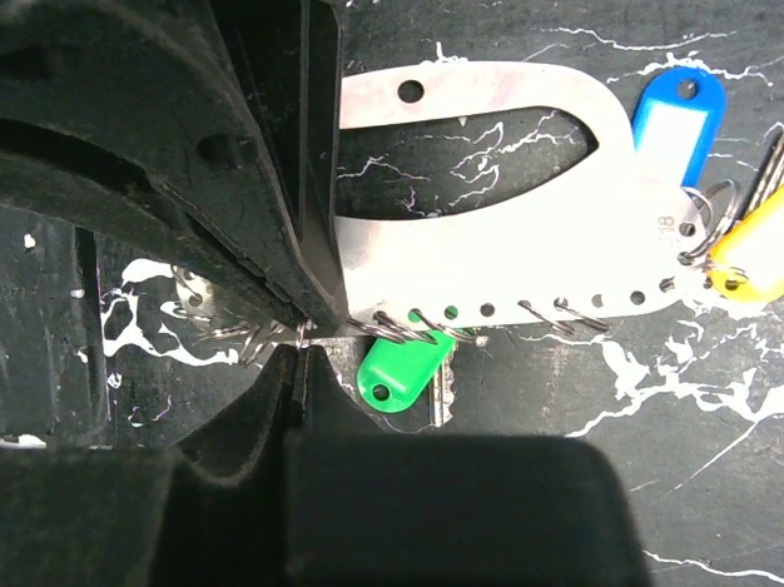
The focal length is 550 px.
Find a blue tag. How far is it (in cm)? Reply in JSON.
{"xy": [681, 108], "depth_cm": 15.4}
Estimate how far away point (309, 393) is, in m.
0.10
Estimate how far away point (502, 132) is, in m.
0.17
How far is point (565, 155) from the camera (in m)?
0.17
